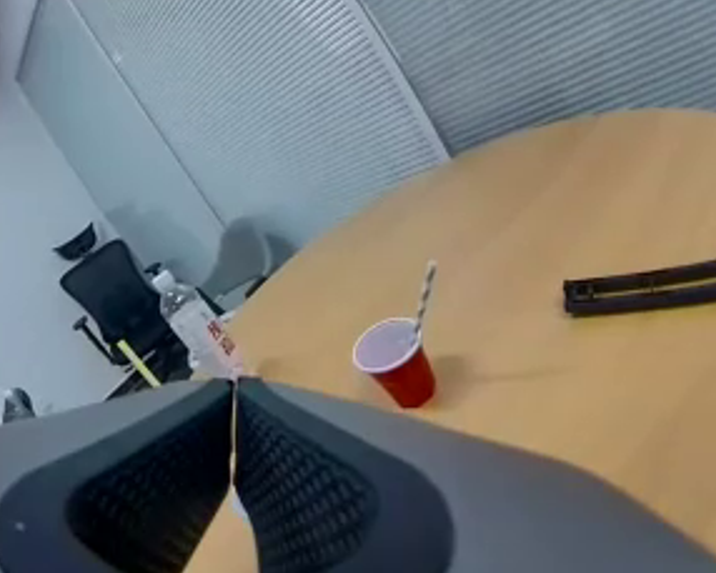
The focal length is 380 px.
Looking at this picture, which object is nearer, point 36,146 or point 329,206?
point 329,206

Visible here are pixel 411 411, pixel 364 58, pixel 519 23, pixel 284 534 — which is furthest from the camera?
pixel 364 58

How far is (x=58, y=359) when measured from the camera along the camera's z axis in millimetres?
2090

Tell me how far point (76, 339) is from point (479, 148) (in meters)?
2.660

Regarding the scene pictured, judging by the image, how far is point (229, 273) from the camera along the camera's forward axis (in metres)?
1.627

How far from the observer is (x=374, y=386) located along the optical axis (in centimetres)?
48.0

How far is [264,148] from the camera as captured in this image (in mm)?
1339

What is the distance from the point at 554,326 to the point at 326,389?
0.283m

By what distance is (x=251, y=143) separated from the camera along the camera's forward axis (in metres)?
1.341

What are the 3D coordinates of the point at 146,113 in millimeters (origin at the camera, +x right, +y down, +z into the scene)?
(-958, -786, 1427)

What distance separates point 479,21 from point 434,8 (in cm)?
11.9

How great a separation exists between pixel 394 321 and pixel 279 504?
34.3 centimetres

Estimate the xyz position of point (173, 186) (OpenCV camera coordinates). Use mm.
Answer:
(-913, -486, 1693)

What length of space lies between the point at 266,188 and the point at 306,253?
0.626 meters

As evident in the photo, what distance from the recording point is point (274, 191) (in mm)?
1467

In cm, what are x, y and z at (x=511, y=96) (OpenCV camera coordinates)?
(43.0, -47.3, 93.1)

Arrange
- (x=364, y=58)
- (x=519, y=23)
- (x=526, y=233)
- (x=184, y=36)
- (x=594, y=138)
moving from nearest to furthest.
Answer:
(x=526, y=233) → (x=594, y=138) → (x=519, y=23) → (x=364, y=58) → (x=184, y=36)

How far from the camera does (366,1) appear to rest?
862 millimetres

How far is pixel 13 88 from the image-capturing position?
1.680 metres

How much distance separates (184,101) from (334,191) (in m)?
0.744

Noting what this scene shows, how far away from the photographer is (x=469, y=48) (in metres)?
0.879

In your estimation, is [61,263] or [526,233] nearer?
[526,233]

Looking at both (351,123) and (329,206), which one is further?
(329,206)
